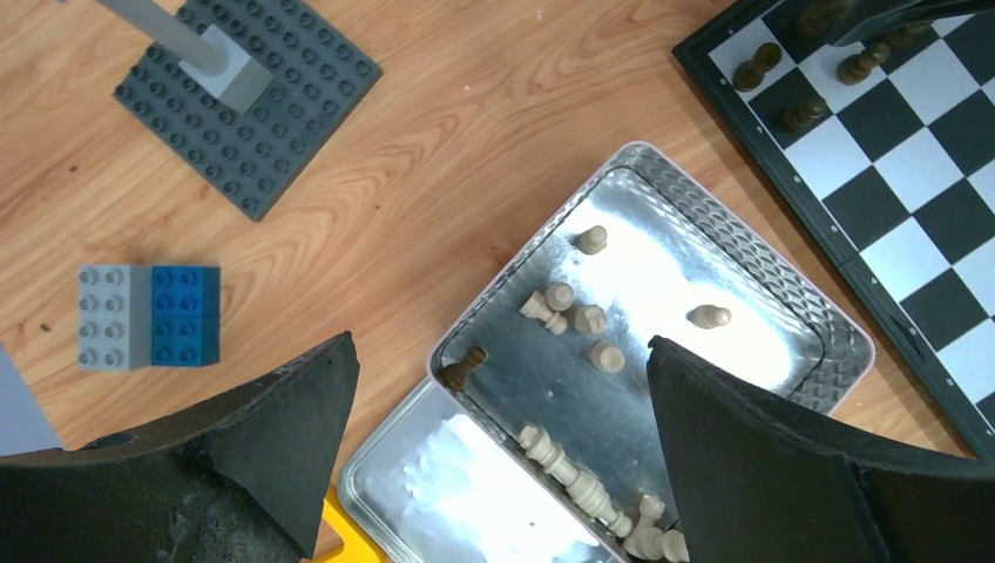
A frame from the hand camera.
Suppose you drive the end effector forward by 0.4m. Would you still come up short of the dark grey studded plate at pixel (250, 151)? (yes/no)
no
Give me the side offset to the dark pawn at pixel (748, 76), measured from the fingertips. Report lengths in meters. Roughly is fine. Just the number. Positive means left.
-0.13
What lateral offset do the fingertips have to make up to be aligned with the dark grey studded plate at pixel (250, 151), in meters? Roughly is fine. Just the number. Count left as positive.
0.16
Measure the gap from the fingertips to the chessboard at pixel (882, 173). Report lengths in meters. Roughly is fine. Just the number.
0.27
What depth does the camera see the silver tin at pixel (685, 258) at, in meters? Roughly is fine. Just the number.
0.31
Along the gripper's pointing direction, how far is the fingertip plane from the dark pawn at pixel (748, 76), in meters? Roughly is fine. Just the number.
0.19
